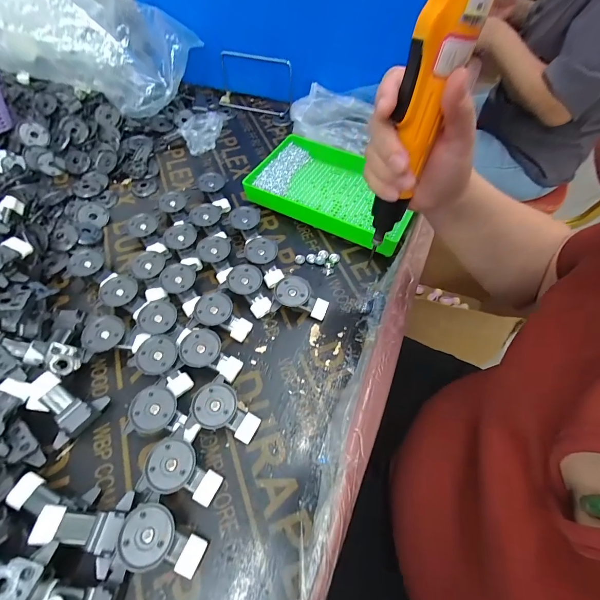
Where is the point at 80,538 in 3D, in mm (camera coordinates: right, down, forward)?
(-176, 192, 259)

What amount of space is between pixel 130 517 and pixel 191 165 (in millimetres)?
511

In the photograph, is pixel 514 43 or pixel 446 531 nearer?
pixel 446 531

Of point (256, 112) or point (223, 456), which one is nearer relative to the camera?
point (223, 456)

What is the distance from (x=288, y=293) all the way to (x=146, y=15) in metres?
0.574

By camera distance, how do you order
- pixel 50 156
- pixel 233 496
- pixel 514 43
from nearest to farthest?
pixel 233 496 < pixel 50 156 < pixel 514 43

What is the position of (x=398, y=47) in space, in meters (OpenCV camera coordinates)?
(0.152, -0.391, 0.499)

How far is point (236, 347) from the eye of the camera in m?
0.376

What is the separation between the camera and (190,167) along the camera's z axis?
1.834 feet

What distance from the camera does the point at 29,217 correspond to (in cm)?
45.0

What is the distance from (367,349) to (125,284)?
301 millimetres

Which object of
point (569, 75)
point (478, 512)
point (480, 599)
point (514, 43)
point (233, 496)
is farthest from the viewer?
point (514, 43)

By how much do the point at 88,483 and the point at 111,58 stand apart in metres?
0.622

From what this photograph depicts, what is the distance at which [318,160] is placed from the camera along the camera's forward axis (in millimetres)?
551

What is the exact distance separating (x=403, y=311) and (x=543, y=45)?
0.737 meters

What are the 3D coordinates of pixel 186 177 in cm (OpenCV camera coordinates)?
(-19.2, -20.6, 54.4)

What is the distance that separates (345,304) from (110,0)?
2.291 feet

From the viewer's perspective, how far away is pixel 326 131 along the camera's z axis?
52.4cm

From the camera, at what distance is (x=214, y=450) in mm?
317

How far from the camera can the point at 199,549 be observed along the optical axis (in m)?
0.269

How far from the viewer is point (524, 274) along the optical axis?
0.361 metres

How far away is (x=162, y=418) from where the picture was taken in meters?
0.308

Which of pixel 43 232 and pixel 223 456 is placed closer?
pixel 223 456
